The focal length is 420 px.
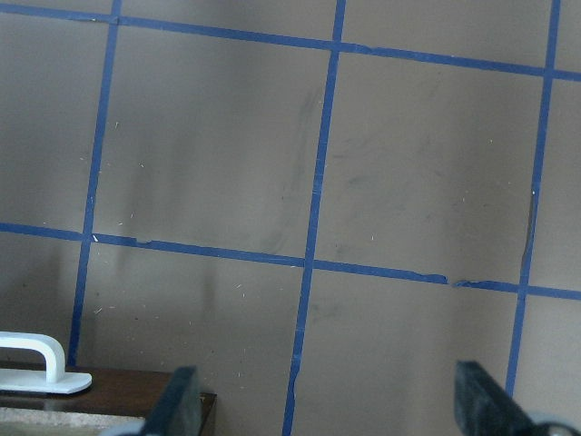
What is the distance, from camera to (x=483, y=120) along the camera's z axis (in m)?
0.456

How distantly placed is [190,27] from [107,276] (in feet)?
0.929

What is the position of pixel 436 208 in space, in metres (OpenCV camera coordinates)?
(0.157, -0.012, 0.458)

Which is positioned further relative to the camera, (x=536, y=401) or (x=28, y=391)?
(x=536, y=401)

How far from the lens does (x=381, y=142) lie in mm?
456

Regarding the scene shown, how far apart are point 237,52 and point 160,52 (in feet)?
0.272

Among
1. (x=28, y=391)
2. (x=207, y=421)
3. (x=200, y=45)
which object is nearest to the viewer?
(x=28, y=391)

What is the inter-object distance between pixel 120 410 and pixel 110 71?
0.339 m

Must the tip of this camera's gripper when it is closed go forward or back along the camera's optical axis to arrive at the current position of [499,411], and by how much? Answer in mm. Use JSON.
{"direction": "back", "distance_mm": 48}

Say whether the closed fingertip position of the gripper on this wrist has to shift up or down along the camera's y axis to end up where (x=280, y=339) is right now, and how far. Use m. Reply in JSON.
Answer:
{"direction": "down", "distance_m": 0.073}

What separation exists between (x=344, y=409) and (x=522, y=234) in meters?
0.272

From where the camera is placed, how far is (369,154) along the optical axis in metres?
0.457

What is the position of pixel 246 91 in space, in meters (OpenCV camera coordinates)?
(-0.049, -0.138, 0.454)

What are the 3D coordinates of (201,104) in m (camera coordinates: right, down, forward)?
(-0.097, -0.125, 0.454)

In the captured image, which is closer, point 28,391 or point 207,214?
point 28,391

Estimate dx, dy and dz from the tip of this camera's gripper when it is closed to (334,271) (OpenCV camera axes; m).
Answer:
(0.035, -0.002, 0.299)

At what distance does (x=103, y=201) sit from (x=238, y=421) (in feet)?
0.923

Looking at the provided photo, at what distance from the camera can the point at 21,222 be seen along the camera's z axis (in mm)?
456

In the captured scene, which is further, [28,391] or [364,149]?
[364,149]

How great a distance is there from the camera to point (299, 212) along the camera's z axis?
45.7cm

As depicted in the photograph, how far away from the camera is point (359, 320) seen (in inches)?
18.11

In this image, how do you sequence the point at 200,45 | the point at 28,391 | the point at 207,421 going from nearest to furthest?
the point at 28,391 < the point at 207,421 < the point at 200,45

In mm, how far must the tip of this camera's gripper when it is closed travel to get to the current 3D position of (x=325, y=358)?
315

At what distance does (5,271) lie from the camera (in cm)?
45.6

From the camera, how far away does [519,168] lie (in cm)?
45.8

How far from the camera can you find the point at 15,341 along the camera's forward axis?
13.13 inches

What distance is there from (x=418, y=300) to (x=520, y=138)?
0.681 ft
